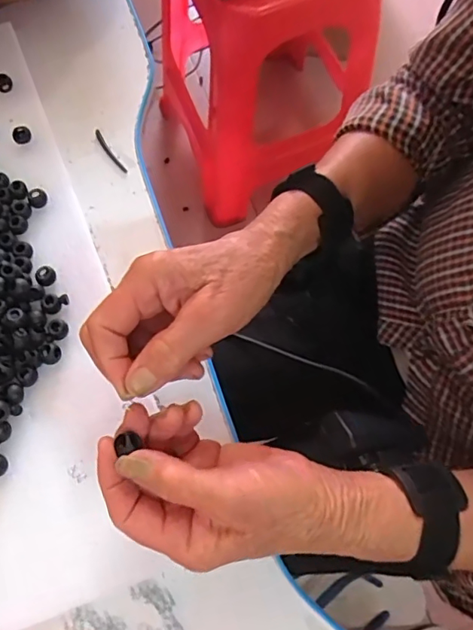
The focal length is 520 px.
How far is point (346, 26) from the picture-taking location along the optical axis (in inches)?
33.38

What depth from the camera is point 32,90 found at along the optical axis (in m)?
0.468

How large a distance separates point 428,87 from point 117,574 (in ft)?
1.284

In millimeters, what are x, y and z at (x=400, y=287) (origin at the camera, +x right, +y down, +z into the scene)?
(130, -22, 446)

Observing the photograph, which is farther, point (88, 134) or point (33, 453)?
point (88, 134)

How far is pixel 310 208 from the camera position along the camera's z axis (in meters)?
0.338

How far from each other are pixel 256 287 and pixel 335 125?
2.751ft

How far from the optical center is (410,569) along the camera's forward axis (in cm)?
30.2

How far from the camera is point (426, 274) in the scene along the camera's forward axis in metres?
0.397

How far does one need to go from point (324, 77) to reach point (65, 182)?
1.072 metres

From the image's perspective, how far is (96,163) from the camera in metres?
0.454

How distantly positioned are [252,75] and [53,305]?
2.022 ft

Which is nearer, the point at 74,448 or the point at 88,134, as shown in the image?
the point at 74,448

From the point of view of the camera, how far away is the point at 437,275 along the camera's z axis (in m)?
0.385

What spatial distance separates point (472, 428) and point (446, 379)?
4.1cm

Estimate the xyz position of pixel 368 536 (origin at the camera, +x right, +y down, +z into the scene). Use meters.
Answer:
(0.069, 0.120, 0.290)

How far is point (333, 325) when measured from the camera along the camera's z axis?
0.492 m

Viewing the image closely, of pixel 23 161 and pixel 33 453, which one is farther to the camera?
pixel 23 161

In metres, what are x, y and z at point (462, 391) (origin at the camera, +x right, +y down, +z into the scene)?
(0.172, 0.060, 0.427)

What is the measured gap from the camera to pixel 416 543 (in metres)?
0.298

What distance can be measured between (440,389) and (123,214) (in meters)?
0.291
